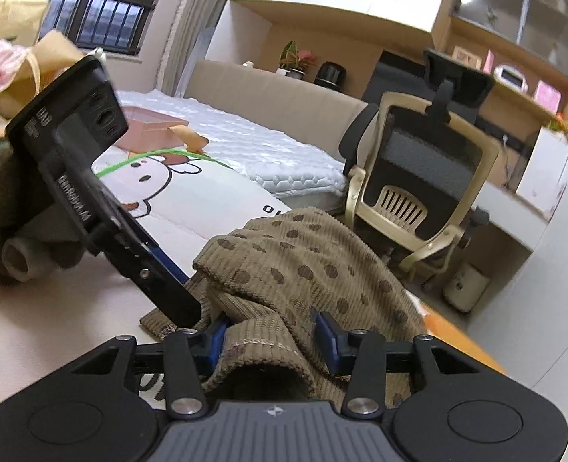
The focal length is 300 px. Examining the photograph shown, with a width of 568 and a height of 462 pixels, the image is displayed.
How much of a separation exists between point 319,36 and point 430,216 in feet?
5.495

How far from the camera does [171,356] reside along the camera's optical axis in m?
0.075

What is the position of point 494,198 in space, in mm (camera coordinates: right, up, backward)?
(974, 167, -1139)

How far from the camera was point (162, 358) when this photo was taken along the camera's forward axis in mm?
80

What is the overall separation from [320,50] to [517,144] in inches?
58.82

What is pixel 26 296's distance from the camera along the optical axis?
0.176m

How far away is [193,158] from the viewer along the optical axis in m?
0.542

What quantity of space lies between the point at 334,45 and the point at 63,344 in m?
2.261

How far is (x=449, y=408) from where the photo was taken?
1.96 inches

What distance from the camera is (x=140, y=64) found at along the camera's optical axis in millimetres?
2208

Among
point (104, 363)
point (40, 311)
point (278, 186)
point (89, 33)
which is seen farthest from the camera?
point (89, 33)

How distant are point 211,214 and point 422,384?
1.145ft

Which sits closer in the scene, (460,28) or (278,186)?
(278,186)

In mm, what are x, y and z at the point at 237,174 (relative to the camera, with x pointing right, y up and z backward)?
(-85, 104, -542)

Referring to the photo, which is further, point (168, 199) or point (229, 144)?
point (229, 144)

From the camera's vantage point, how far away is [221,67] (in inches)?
70.87

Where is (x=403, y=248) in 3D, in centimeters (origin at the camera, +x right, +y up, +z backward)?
(43.2, -5.7, -102.5)

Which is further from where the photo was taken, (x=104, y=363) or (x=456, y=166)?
(x=456, y=166)

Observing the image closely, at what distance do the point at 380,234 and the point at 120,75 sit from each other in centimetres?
250.6

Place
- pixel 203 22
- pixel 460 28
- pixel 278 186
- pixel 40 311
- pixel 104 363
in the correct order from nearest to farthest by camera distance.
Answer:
pixel 104 363
pixel 40 311
pixel 278 186
pixel 460 28
pixel 203 22

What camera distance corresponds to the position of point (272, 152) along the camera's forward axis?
993 mm

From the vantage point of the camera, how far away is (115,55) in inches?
77.79

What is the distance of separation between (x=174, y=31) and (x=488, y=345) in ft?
10.617
